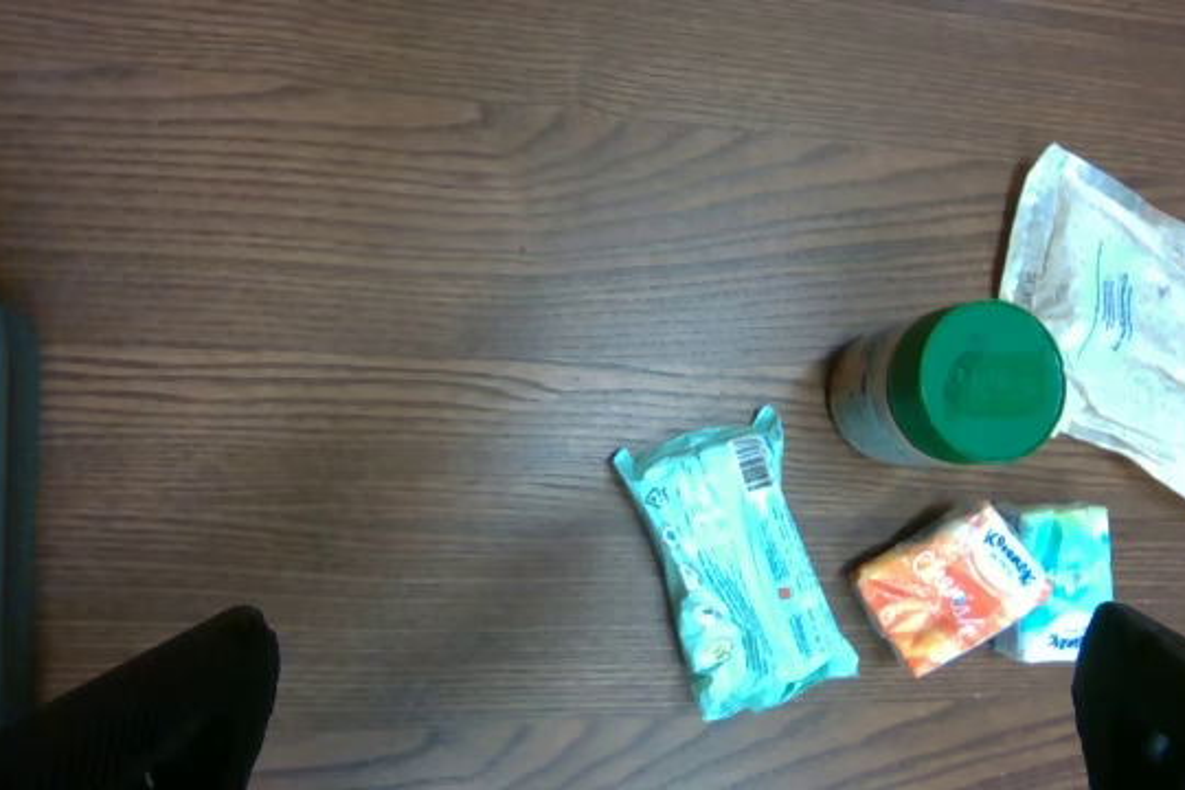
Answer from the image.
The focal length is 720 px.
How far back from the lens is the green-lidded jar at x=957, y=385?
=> 28 cm.
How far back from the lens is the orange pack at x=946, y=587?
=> 32 cm.
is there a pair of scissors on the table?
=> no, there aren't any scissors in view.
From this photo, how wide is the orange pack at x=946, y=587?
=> 8 cm.
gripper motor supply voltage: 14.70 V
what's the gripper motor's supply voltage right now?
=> 14.70 V
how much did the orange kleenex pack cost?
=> i can't tell its price from a photo.
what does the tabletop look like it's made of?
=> wood, or a wood-look laminate
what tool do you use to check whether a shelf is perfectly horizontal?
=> a spirit level
